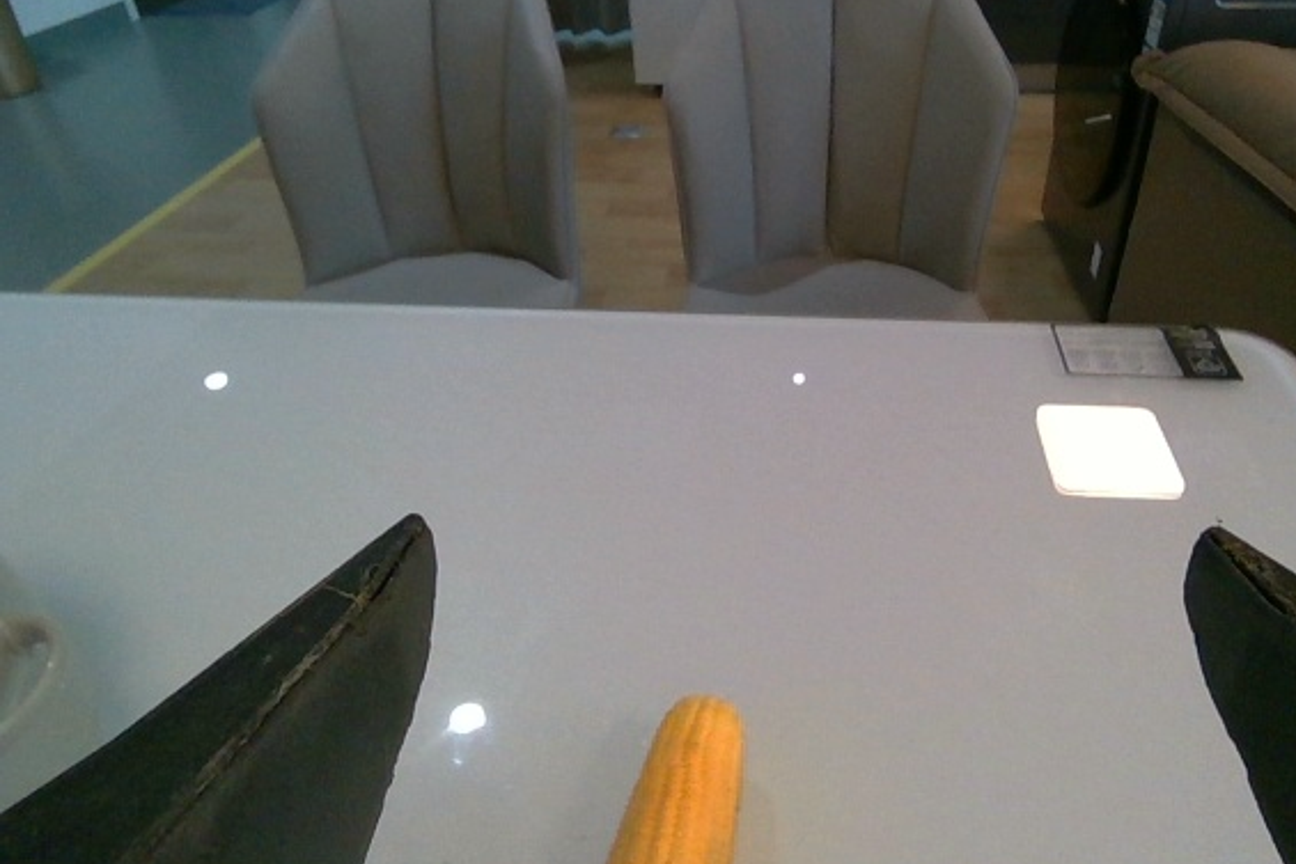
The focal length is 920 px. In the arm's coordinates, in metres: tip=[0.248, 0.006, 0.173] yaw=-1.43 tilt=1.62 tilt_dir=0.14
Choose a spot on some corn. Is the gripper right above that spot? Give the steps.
Corn: at (682, 807)
Spot straight below the gripper: below the picture
Gap right in the picture ≈ -0.038 m
Gap up in the picture ≈ 0.164 m
Picture right, in the arm's axes = (cos(yaw), sin(yaw)) = (cos(-1.43), sin(-1.43)) = (0.140, -0.990)
Picture up, in the arm's axes = (-sin(yaw), cos(yaw)) = (0.990, 0.140)
Move = gap right · picture right + gap up · picture up = -0.038 · (0.140, -0.990) + 0.164 · (0.990, 0.140) = (0.157, 0.061) m
New position = tip + move = (0.248, 0.006) + (0.157, 0.061) = (0.405, 0.067) m
Distance to move = √(0.157² + 0.061²) = 0.168 m
Lined up (within 0.02 m)? 0.168 ≥ 0.02, so no
